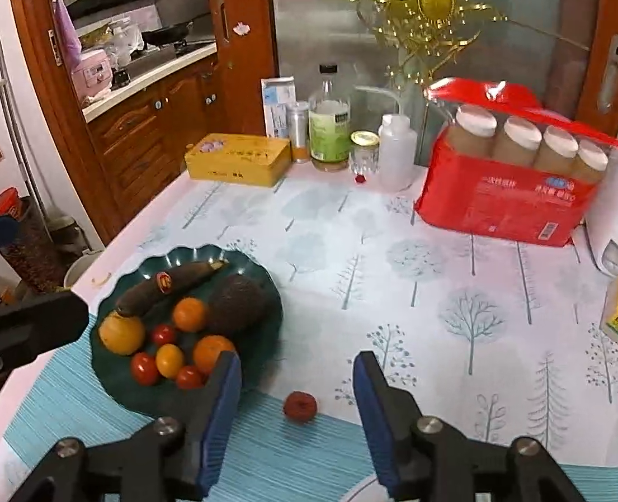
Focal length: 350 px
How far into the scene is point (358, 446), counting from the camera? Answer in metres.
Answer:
~0.286 metres
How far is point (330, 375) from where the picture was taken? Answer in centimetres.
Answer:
~34.2 centimetres
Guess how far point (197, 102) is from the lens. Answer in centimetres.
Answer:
~164.8 centimetres
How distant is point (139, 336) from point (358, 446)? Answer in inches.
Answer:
~10.4 inches
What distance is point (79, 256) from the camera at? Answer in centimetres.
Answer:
~128.8 centimetres
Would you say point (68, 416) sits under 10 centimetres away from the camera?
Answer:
No
